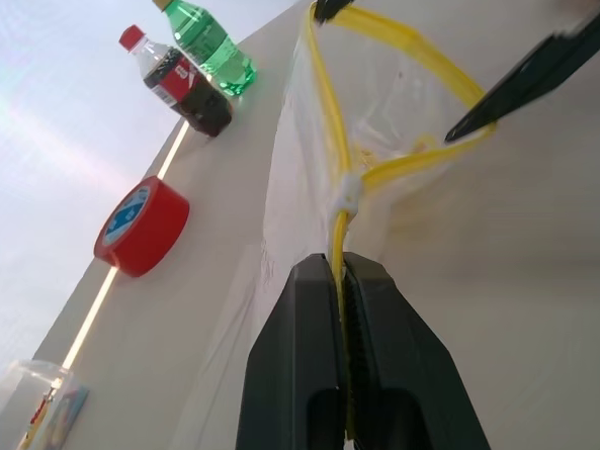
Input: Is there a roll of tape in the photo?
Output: Yes, there is a roll of tape on the table.
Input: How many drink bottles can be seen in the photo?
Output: Two bottles
Input: Is pixel (106, 245) more than 0.2 meters from where the picture was taken? Format: JSON
Output: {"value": true}
Input: Which object, the spot located at (344, 230) or pixel (220, 117), has more distance to the camera? Format: JSON
Output: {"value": "pixel (220, 117)"}
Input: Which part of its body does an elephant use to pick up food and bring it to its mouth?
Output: Its trunk
Input: distance camera pixel (243, 101)
Measure in m. Format: JSON
Output: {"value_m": 0.539}
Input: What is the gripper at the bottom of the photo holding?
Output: It is holding the yellow drawstring of a clear plastic bag.
